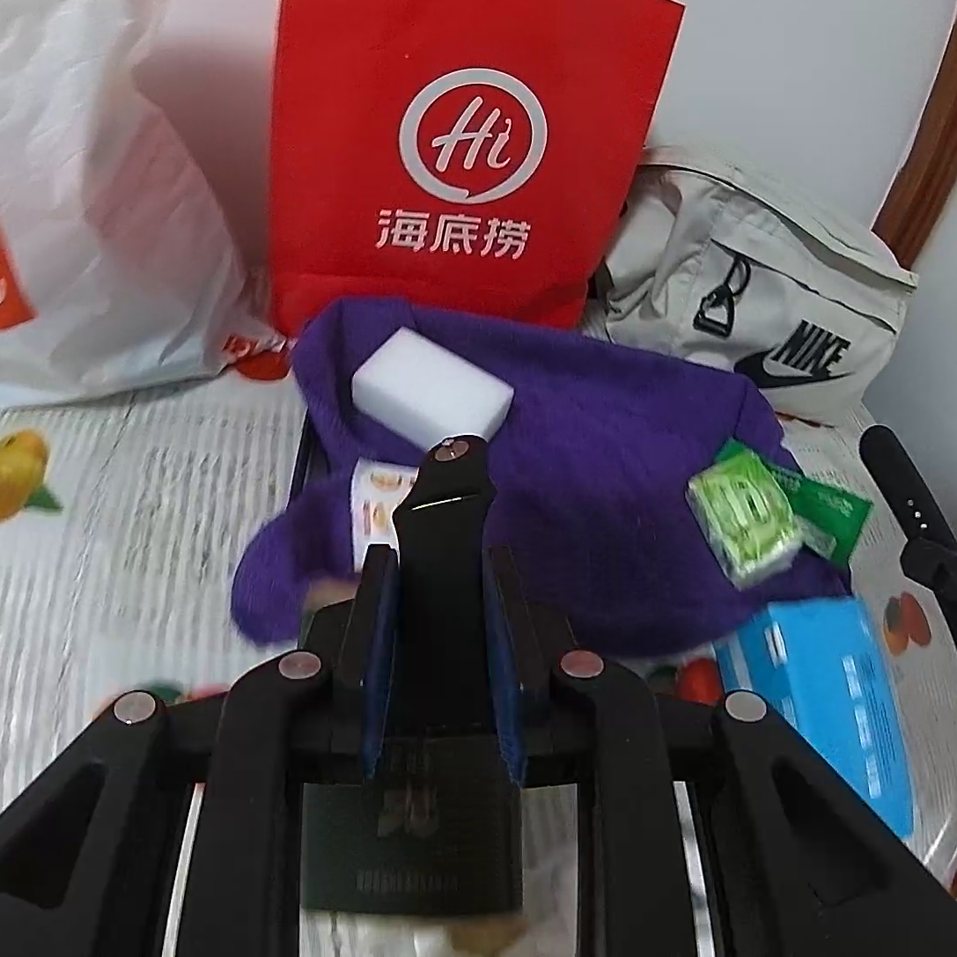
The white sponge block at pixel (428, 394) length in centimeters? Approximately 8.3 centimeters.
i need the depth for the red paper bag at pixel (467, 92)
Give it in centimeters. Approximately 25.5 centimeters.
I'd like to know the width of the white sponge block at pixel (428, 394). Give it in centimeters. Approximately 5.8 centimeters.
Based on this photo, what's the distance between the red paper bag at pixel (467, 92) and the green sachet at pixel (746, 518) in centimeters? Approximately 29.8 centimeters.
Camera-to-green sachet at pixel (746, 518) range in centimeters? Approximately 29.2 centimeters.
